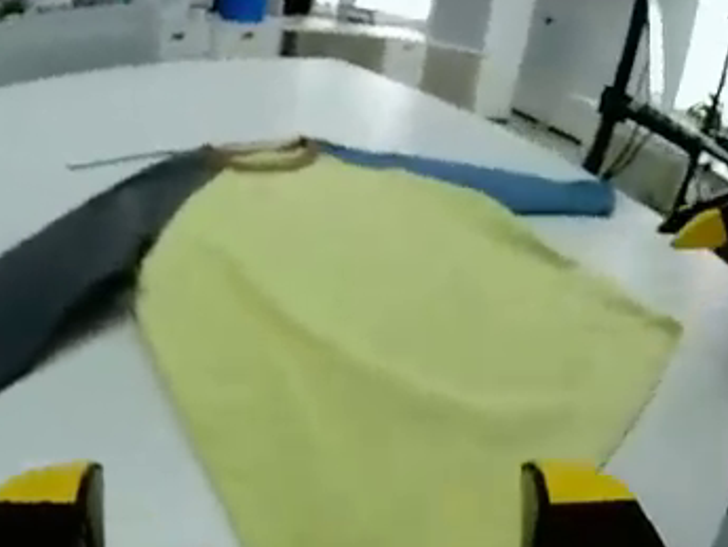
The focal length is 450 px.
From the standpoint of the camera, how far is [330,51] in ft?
10.488

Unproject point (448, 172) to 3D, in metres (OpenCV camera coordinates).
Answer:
(0.103, -0.121, 0.524)

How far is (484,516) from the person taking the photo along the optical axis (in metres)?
0.178

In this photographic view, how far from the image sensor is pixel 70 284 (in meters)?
0.237

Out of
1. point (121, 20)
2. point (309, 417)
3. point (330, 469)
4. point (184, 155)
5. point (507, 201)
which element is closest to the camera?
point (330, 469)

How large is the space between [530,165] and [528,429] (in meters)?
0.508

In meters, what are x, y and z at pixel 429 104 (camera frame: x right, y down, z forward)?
(0.137, -0.337, 0.853)

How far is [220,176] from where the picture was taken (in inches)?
15.95

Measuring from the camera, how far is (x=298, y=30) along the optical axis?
2.424m

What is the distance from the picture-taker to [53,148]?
1.390 feet

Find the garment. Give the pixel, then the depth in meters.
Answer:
(374, 353), 0.253 meters

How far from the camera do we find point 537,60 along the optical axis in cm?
444.2

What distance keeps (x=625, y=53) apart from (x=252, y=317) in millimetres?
902

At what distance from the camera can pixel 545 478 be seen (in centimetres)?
9.7

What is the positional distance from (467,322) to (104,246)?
0.836 ft

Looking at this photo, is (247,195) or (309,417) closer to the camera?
(309,417)

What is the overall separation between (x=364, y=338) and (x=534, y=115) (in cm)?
517.8

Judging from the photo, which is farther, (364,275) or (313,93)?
(313,93)
